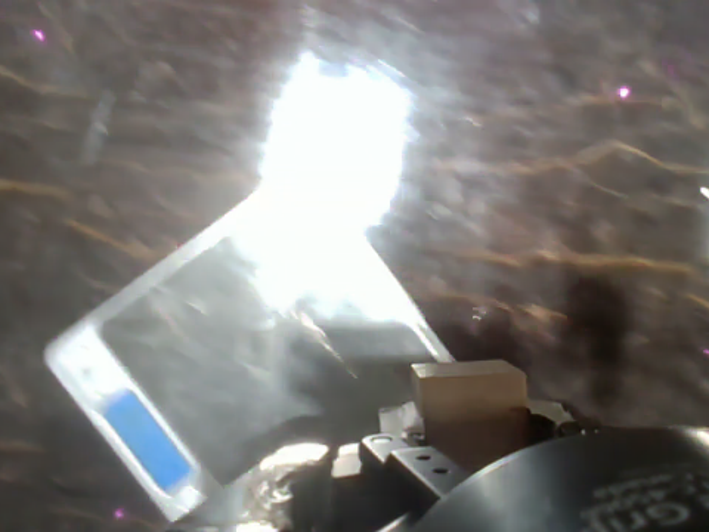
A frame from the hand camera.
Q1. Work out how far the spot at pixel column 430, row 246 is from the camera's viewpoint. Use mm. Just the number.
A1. 275

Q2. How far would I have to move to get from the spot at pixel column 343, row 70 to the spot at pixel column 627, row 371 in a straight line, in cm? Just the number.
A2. 17

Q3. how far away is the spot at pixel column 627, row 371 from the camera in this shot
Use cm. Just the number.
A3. 28

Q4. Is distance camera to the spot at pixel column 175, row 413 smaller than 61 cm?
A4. yes

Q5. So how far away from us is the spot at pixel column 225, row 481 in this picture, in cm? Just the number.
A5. 27

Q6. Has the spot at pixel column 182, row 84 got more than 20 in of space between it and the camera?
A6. no

